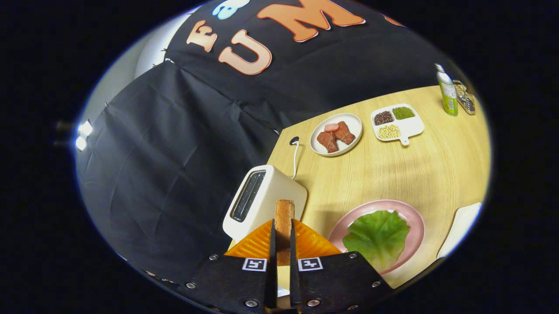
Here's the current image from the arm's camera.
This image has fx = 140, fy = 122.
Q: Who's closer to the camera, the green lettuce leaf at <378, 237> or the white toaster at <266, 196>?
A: The green lettuce leaf.
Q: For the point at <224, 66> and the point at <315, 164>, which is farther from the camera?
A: The point at <224, 66>.
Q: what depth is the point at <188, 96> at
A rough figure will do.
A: 787 mm.
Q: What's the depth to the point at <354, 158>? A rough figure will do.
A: 379 mm.
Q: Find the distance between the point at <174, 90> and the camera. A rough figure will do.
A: 717 mm.
